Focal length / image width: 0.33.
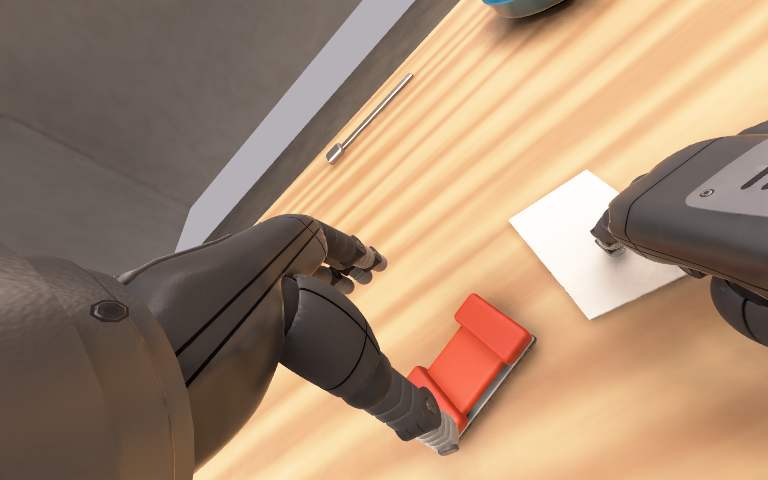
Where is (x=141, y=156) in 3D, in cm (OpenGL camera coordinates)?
(-441.9, 152.2, -507.0)

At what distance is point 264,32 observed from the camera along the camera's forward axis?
4590mm

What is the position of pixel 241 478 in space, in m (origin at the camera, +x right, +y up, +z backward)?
(-0.158, -0.264, -0.308)

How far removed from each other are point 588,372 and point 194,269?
0.21 metres

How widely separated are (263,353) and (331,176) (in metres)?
0.49

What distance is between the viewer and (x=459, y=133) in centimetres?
34.8

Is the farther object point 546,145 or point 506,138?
point 506,138

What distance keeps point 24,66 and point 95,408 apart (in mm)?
6914

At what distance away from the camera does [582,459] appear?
15.4 cm

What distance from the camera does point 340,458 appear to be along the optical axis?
24.5cm

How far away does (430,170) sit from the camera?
1.147 feet

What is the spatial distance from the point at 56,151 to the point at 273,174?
13.521ft

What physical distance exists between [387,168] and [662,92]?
0.29 m

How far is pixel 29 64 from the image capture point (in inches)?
156.55

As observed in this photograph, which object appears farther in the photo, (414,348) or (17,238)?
(17,238)

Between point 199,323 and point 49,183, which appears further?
point 49,183

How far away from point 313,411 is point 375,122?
1.496 ft

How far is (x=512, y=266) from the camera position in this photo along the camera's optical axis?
22.8 centimetres

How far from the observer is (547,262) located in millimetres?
210

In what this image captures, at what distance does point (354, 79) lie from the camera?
3.07m

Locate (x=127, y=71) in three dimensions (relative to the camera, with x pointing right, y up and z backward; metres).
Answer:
(-4.004, 2.630, -4.344)

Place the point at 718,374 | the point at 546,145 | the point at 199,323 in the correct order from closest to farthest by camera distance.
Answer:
the point at 199,323 < the point at 718,374 < the point at 546,145

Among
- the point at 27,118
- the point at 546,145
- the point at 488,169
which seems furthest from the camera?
the point at 27,118
